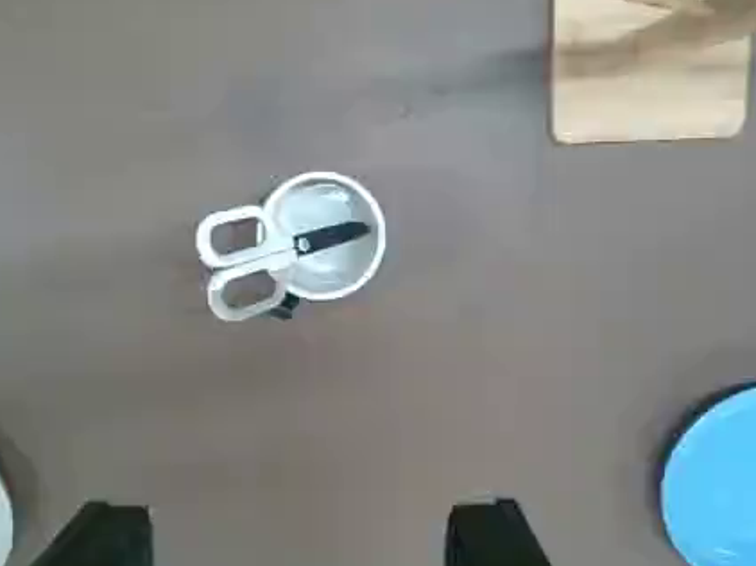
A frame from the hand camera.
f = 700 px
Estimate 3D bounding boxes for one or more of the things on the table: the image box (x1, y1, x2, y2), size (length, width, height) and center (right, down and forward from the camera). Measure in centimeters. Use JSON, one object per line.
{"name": "white cup", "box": [195, 172, 385, 322], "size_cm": [14.5, 9.5, 8.6], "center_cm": [-6.7, -3.4, 56.1]}

